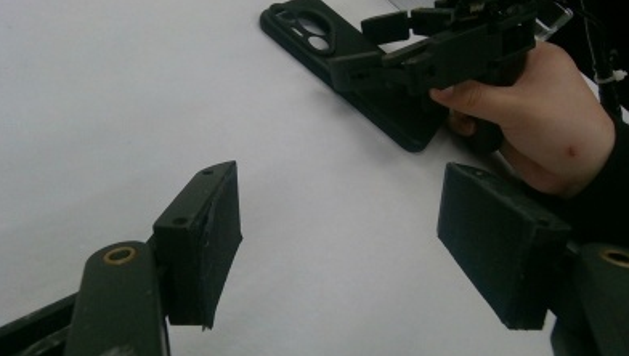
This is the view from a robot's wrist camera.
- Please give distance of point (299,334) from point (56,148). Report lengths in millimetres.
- 147 millimetres
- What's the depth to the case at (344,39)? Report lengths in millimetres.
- 290 millimetres
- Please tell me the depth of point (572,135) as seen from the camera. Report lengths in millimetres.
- 234 millimetres
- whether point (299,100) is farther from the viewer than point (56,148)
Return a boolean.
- True
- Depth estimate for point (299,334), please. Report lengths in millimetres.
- 161 millimetres
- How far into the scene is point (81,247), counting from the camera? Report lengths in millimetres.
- 145 millimetres
